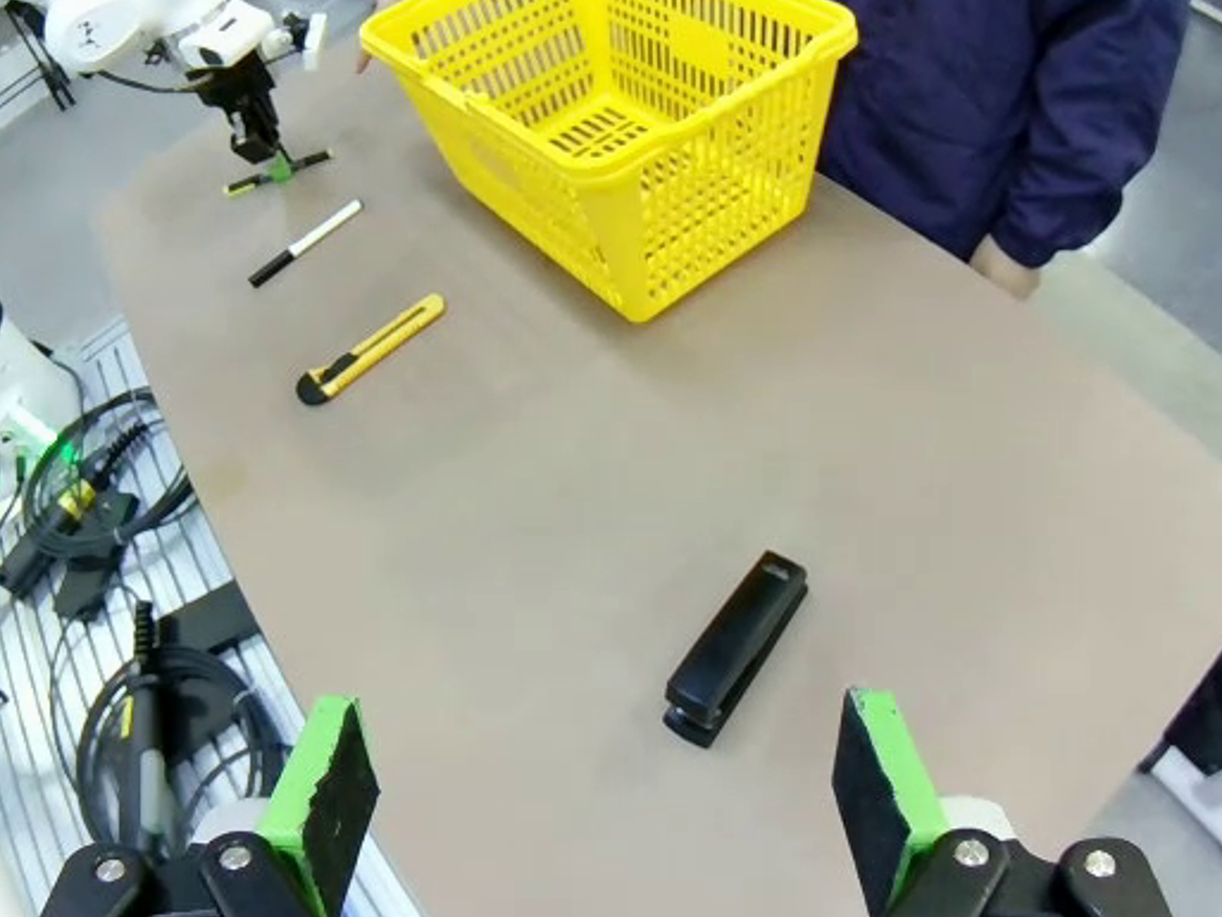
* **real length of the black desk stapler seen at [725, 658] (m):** 0.121
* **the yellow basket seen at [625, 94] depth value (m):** 0.823
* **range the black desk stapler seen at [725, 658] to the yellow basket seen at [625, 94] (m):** 0.593
